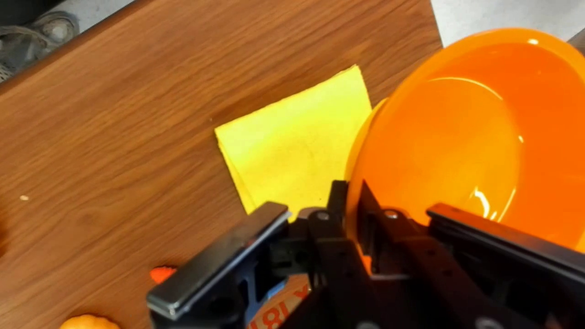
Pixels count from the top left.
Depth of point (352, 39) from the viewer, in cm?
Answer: The depth is 31.7 centimetres.
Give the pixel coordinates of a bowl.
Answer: (448, 146)
